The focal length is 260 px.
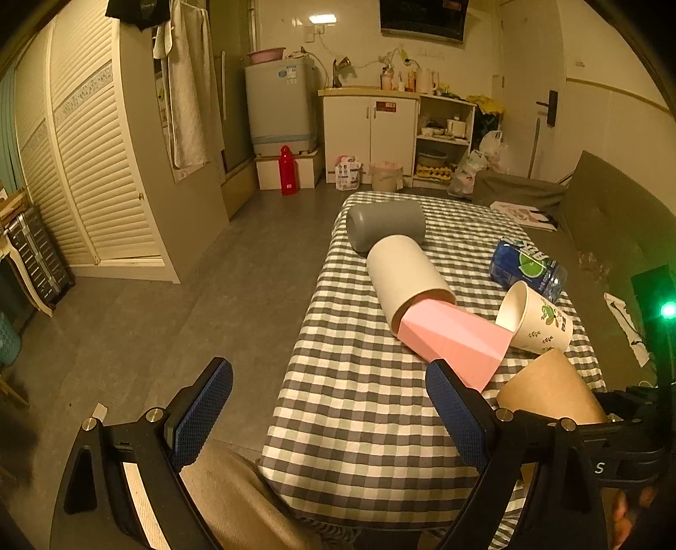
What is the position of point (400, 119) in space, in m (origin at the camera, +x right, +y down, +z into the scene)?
(0.551, -1.298, 1.614)

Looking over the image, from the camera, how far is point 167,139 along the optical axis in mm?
885

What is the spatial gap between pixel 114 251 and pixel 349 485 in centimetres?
164.8

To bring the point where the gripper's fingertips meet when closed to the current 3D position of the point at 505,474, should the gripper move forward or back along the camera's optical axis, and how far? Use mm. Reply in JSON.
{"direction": "back", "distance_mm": 88}

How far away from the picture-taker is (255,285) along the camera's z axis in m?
1.137

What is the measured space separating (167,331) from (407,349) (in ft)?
3.370

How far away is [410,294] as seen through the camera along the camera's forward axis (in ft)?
0.718

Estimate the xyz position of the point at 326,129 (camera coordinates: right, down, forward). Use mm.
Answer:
(-15, -1250, 1757)

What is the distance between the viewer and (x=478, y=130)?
5.255 ft

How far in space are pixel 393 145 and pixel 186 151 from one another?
149.9 cm

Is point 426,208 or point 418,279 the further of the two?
point 426,208

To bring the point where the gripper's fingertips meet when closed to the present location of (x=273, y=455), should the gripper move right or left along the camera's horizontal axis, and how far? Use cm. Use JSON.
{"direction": "left", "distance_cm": 4.4}

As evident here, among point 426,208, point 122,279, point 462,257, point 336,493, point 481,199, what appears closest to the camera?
point 336,493

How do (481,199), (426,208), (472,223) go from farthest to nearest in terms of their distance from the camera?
1. (481,199)
2. (426,208)
3. (472,223)

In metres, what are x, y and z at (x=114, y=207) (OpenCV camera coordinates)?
(-1.062, -0.411, 0.918)

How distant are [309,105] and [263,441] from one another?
2.047 m

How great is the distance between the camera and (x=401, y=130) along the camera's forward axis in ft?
5.494

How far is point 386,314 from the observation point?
24.6 cm

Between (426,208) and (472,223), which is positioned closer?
(472,223)

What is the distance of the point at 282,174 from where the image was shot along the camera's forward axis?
1839mm

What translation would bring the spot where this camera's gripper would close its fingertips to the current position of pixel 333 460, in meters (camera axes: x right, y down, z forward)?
(0.005, 0.097, 0.041)

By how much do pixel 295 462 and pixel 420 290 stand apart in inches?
6.96

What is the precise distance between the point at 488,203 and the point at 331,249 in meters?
1.071

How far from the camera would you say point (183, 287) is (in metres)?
1.144

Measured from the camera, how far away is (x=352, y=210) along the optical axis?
0.348 m

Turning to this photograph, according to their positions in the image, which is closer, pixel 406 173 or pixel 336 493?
pixel 336 493

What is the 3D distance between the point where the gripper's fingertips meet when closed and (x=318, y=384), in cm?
10.8
